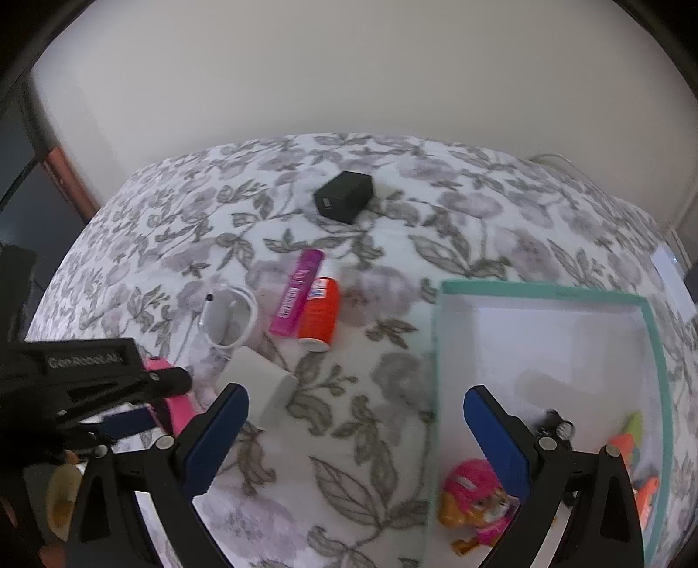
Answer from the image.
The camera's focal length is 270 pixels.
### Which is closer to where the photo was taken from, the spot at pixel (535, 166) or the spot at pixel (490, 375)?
The spot at pixel (490, 375).

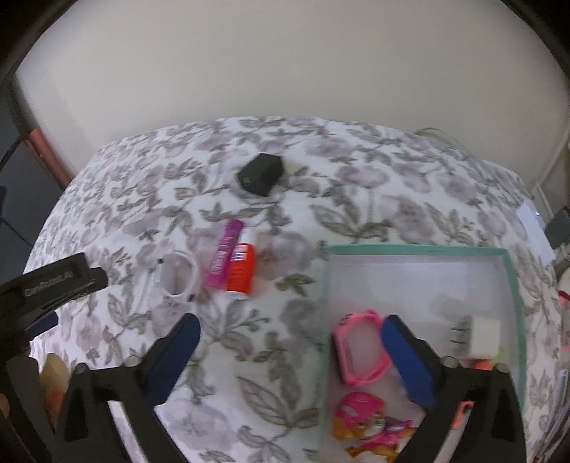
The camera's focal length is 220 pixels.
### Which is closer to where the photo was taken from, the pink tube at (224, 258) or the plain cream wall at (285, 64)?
The pink tube.

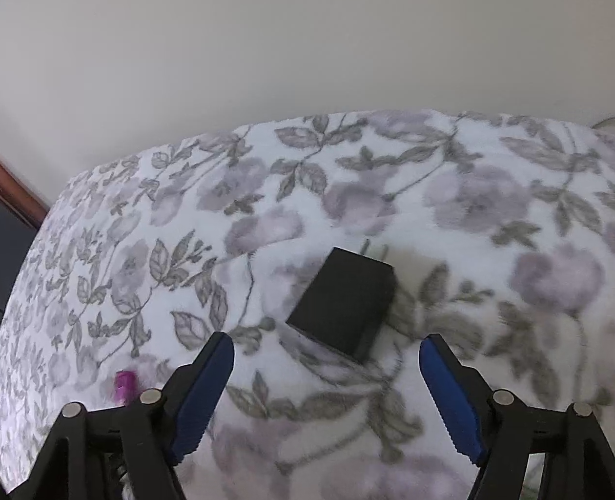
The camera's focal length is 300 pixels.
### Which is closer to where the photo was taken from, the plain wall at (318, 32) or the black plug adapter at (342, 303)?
The black plug adapter.

